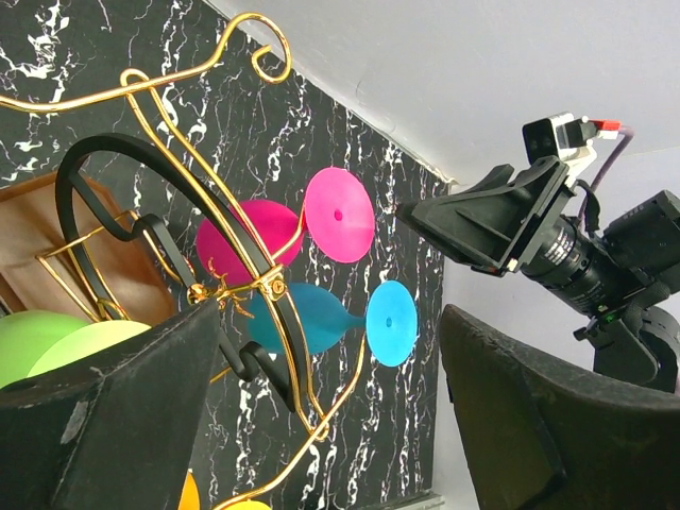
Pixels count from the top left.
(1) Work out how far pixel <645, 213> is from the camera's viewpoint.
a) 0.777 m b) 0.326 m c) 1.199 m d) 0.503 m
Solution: b)
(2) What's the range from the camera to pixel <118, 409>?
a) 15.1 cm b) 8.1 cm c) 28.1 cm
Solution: b)
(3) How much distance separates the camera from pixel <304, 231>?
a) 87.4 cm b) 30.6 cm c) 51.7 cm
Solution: b)
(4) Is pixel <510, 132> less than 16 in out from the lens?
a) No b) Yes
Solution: a)
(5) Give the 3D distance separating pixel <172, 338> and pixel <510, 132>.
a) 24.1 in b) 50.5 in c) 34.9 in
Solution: c)
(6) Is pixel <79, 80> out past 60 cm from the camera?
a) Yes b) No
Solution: b)
